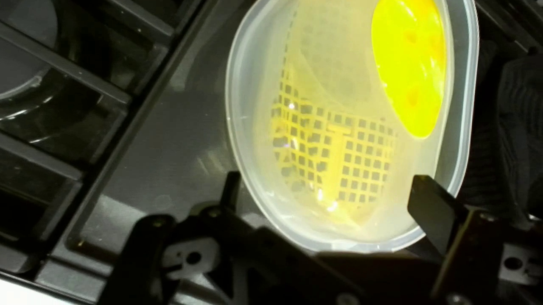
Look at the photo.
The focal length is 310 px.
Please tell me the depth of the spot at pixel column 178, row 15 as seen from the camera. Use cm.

Looks like 24.7 centimetres.

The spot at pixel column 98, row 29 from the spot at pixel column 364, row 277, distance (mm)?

I get 267 millimetres.

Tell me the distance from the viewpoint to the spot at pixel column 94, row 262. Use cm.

Approximately 20.8 centimetres.

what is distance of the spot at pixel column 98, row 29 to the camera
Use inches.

About 9.8 inches from the camera.

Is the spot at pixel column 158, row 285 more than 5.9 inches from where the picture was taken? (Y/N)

N.

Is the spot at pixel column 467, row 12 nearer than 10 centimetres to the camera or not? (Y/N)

N.

